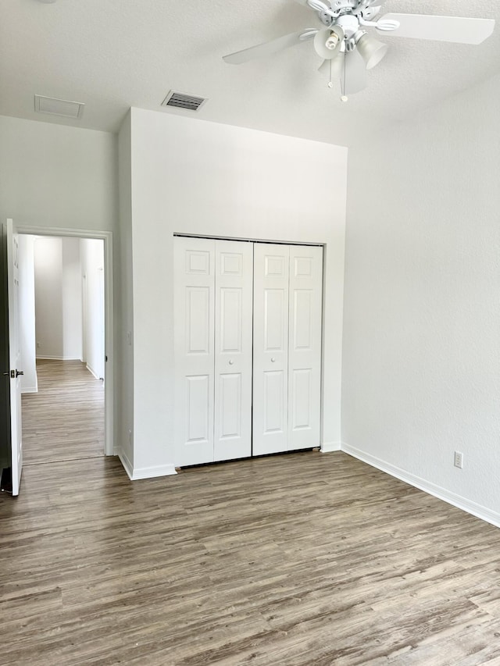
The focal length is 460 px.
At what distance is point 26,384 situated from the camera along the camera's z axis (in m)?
7.59

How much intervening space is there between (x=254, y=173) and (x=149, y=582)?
3.32 metres

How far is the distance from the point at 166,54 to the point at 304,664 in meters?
3.30

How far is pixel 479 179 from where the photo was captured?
319 cm

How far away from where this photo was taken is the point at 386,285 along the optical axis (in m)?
4.05

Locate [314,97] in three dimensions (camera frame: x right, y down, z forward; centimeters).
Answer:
(48, -174, 340)

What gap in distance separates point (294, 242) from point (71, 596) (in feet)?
10.9

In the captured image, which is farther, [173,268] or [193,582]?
[173,268]

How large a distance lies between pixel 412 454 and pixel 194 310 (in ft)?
7.18

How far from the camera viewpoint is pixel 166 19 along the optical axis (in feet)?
8.20

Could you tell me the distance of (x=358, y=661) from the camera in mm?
1887

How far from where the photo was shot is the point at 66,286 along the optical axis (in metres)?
11.3

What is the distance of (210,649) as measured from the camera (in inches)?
76.5

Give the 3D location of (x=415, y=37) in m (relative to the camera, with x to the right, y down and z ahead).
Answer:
(0.77, -1.38, 2.14)

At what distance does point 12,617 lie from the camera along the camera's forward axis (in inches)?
84.0

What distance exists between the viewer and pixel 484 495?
3.16 m

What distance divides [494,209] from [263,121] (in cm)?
199

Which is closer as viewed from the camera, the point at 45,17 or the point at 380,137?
the point at 45,17

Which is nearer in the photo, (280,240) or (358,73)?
(358,73)

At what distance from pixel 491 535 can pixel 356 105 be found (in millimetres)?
3176

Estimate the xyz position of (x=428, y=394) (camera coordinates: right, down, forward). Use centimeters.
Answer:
(139, 48, 360)
